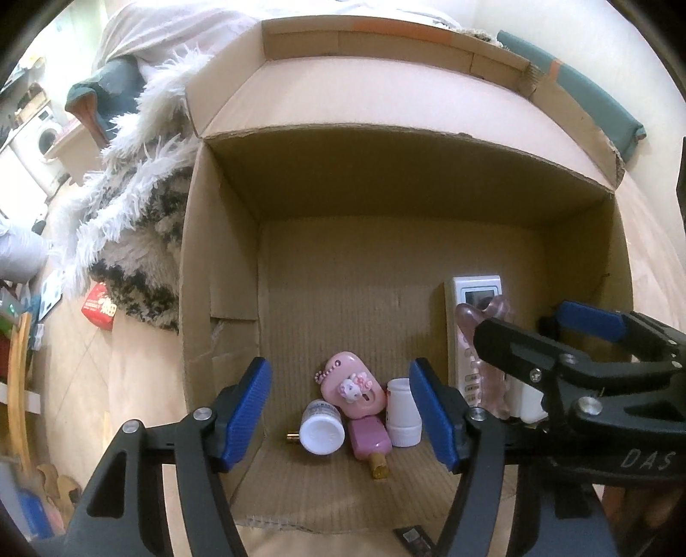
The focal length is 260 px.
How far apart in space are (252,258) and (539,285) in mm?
255

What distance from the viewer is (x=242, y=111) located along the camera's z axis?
0.11 m

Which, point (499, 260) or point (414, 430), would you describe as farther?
point (499, 260)

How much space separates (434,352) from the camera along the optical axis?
0.19 metres

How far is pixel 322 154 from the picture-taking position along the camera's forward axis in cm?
11.8

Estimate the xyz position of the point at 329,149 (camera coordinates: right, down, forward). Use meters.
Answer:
(-0.005, -0.068, 0.115)

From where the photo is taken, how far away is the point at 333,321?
193 mm

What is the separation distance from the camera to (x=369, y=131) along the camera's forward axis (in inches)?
4.00

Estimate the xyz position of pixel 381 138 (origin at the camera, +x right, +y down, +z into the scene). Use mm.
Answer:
(19, -70, 106)

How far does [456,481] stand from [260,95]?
0.25m

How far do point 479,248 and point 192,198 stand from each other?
0.21 meters

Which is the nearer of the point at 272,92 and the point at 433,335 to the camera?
the point at 272,92

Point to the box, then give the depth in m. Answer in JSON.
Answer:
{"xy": [223, 274], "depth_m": 0.129}

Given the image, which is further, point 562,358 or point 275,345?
point 275,345

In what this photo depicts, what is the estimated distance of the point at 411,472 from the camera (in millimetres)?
129

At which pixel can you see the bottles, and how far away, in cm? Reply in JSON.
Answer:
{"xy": [321, 430], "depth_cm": 14.0}

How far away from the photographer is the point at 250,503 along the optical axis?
97 millimetres

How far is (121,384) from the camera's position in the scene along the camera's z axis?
18.4cm

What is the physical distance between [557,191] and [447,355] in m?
0.15
